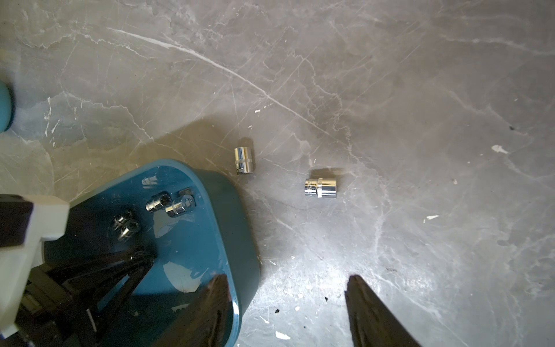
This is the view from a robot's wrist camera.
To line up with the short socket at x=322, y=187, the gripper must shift right.
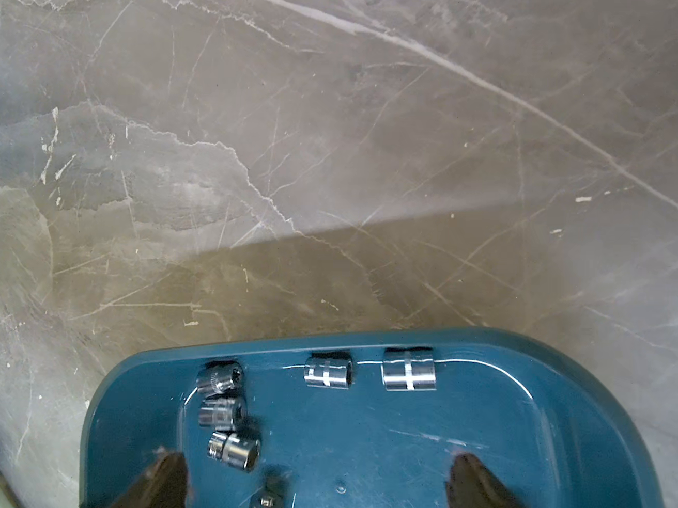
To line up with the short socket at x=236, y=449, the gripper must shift left.
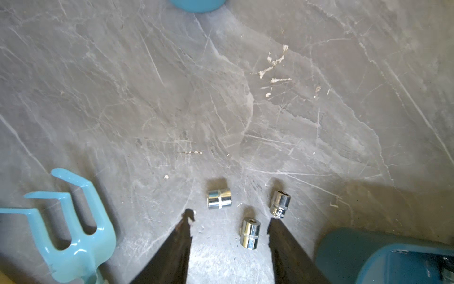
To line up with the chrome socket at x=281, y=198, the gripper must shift right.
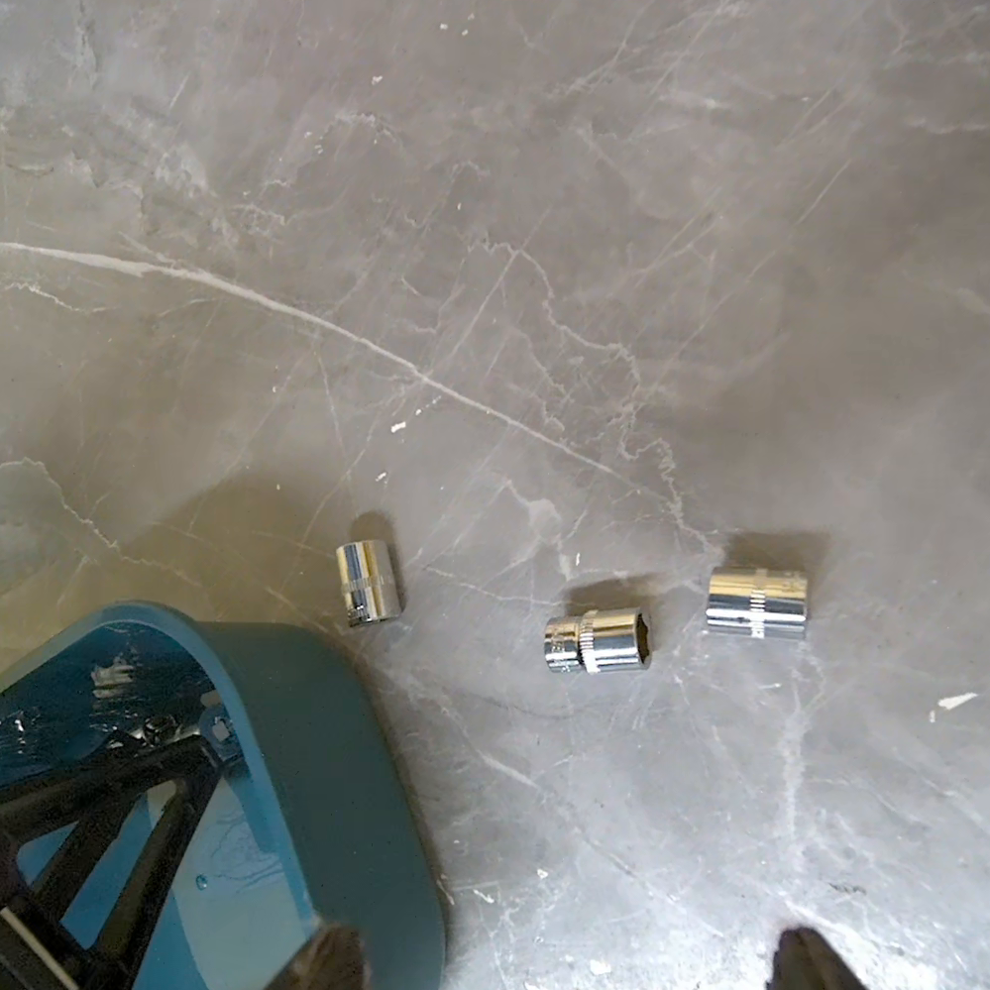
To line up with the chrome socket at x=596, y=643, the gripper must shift right.
